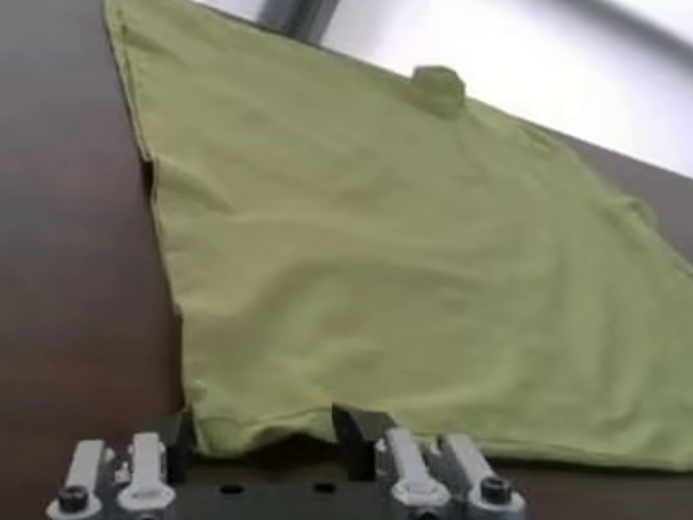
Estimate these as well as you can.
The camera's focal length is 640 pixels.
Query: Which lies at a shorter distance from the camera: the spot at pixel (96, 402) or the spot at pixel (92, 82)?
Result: spot at pixel (96, 402)
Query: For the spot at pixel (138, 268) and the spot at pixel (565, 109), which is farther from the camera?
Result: spot at pixel (565, 109)
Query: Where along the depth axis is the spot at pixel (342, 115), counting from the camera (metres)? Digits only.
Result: 0.549
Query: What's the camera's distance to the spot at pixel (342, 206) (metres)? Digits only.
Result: 0.419
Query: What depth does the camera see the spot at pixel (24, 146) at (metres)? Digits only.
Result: 0.303
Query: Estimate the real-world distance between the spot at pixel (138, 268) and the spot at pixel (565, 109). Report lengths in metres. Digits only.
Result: 1.016
